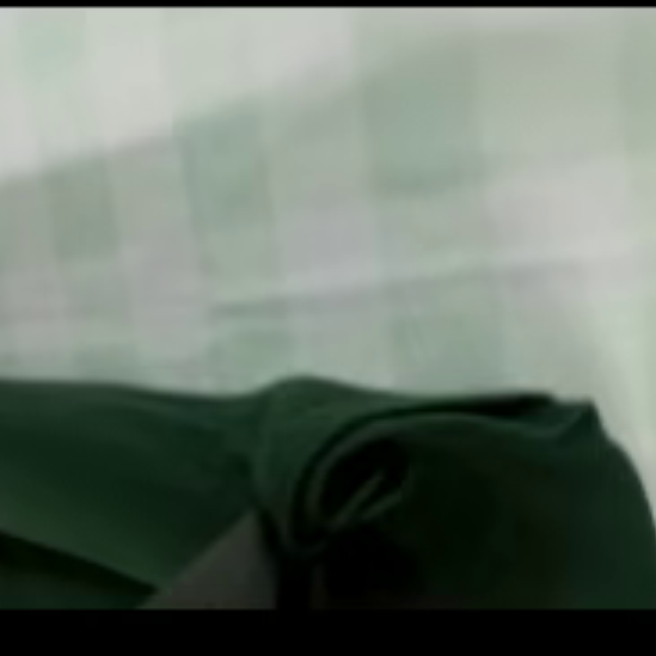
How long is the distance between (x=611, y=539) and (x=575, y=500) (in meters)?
0.016

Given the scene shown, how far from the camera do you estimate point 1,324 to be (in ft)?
1.276

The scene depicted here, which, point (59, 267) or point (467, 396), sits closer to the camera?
point (467, 396)

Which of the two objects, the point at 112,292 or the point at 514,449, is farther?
the point at 112,292

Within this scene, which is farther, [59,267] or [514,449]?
[59,267]

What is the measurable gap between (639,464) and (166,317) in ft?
0.613

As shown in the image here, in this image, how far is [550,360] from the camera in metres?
0.256

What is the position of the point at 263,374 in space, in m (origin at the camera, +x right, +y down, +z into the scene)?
(-0.025, 0.018, 0.313)

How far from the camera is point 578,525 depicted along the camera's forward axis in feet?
0.793

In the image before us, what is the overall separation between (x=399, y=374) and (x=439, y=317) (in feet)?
0.082

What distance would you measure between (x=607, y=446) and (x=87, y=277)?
0.738 ft

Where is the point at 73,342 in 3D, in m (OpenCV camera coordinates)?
(-0.115, 0.006, 0.366)

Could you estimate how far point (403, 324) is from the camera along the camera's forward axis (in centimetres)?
28.0

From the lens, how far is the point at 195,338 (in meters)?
0.329

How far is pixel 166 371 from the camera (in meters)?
0.338

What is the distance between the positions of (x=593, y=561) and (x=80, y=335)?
0.232 m

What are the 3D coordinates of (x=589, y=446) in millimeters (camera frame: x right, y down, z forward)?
(76, 35, 243)

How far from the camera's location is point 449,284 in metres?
0.270

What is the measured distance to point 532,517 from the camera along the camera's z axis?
24.1 cm

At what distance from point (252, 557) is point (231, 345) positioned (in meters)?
0.175

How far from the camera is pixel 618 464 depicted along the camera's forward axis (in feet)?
0.801
